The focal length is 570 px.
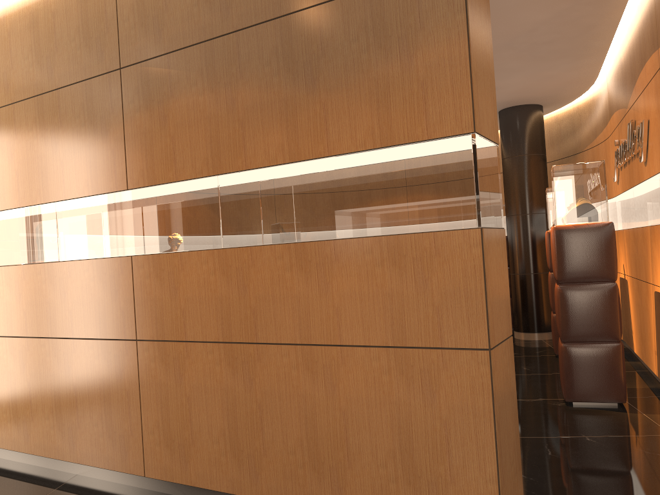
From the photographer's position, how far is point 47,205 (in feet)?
12.8

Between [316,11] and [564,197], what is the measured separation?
9.52ft

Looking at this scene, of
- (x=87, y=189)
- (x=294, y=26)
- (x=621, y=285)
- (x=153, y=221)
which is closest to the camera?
(x=294, y=26)

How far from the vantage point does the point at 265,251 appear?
2981 mm

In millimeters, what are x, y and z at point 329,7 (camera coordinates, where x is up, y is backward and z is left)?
(1158, -2757, 2)

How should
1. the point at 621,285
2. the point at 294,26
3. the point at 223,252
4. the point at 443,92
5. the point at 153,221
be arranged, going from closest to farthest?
the point at 443,92, the point at 294,26, the point at 223,252, the point at 153,221, the point at 621,285

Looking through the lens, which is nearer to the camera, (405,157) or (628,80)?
(405,157)

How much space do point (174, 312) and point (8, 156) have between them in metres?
1.91

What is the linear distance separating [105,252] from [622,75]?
5197 mm

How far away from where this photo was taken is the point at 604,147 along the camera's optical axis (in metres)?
7.25

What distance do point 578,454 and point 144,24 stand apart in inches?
149

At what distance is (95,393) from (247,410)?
1.25 metres

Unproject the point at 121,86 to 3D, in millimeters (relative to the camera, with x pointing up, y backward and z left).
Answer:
(987, -3507, 1279)

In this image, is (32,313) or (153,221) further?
(32,313)

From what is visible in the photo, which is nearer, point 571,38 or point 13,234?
point 13,234

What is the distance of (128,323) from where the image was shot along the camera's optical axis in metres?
3.51

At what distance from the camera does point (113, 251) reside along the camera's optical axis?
3.57 meters

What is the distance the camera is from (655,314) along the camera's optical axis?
4.98 metres

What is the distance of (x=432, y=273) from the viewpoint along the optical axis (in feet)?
8.29

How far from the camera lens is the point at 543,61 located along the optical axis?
6.17m

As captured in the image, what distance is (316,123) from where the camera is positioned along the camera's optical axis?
9.21 feet

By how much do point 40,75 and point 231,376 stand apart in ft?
8.17

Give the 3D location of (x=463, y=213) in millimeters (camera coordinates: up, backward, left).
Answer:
(148, -2452, -574)
